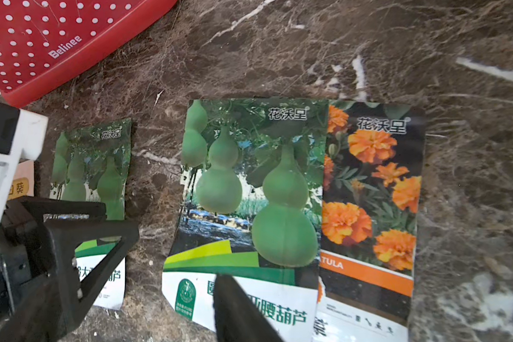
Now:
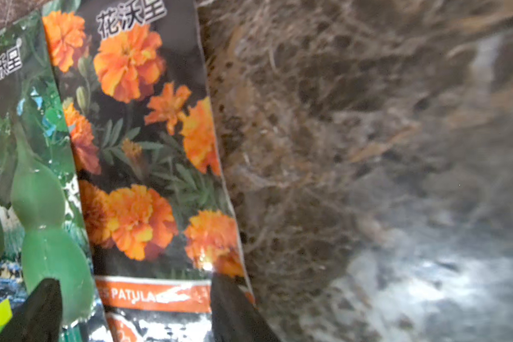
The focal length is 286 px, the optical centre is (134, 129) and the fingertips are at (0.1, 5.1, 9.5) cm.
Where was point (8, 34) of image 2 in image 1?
[298, 101]
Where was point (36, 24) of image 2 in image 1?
[324, 105]
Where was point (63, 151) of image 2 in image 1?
[317, 171]
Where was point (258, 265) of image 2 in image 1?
[418, 264]
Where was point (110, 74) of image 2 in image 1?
[358, 145]
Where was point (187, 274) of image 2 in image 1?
[370, 260]
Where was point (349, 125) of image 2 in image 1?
[489, 212]
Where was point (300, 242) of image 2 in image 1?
[447, 259]
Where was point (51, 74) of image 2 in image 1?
[325, 131]
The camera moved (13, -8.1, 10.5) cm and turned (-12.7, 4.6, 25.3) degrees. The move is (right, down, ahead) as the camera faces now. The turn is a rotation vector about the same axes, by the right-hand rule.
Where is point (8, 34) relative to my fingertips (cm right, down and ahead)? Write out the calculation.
Same point in image 1: (298, 101)
Lens distortion: small
Corrected for the turn = (298, 101) rotated by (12.7, -4.6, -25.3) degrees = (238, -28)
Parallax in x = 238 - 8 = 230 px
Pixels from centre = 238 - 134 = 104 px
Depth = (focal length * move right - pixels from centre * move ahead) / parallax = (286 * 13 - 104 * 10.5) / 230 = (3718 - 1092) / 230 = 2626 / 230 = 11.4 cm
Right of the camera ~ -5.0 cm
Down from the camera ~ -3.5 cm
Offset = (right, down, depth) - fingertips = (-5.0, -3.5, 11.4) - (0.1, 5.1, 9.5) = (-5.1, -8.6, 1.9) cm
If I closed now, would that point be between the fingertips? no
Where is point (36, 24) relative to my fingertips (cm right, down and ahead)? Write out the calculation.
Same point in image 1: (324, 105)
Lens distortion: small
Corrected for the turn = (324, 105) rotated by (12.7, -4.6, -25.3) degrees = (263, -34)
Parallax in x = 263 - 36 = 227 px
Pixels from centre = 263 - 134 = 129 px
Depth = (focal length * move right - pixels from centre * move ahead) / parallax = (286 * 13 - 129 * 10.5) / 227 = (3718 - 1354.5) / 227 = 2363.5 / 227 = 10.4 cm
Right of the camera ~ -3.6 cm
Down from the camera ~ -3.6 cm
Offset = (right, down, depth) - fingertips = (-3.6, -3.6, 10.4) - (0.1, 5.1, 9.5) = (-3.7, -8.7, 0.9) cm
If I closed now, would that point be between the fingertips? no
